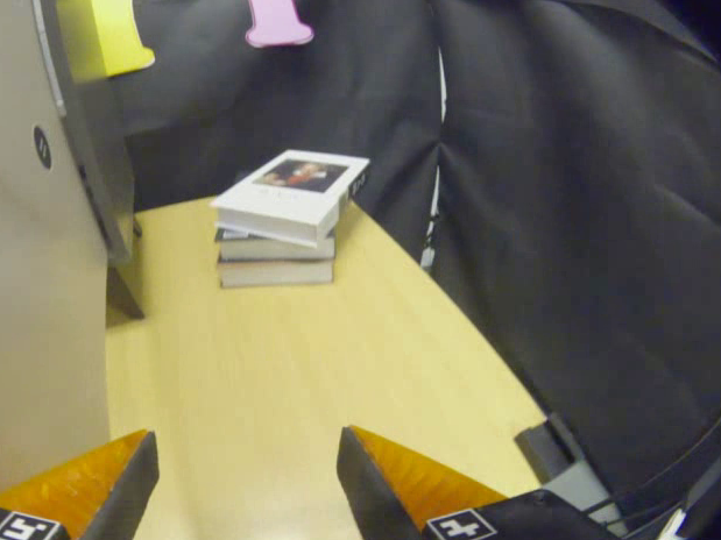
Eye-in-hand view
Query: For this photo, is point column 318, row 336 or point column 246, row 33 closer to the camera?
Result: Point column 318, row 336 is closer to the camera.
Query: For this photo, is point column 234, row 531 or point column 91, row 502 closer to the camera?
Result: The closer one is point column 91, row 502.
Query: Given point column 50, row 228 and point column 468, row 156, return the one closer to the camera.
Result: Point column 50, row 228, by the look of it.
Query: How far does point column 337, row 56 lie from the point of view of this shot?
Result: Somewhere near 78.5 cm.
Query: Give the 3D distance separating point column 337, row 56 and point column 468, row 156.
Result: Somewhere around 47.3 cm.
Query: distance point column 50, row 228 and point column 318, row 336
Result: ~31.4 cm
